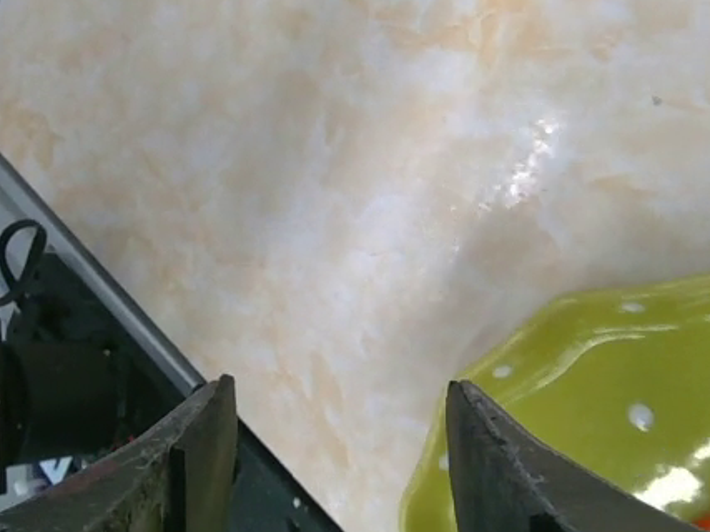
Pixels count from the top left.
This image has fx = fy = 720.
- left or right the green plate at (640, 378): Right.
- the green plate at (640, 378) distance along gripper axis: 0.05 meters.
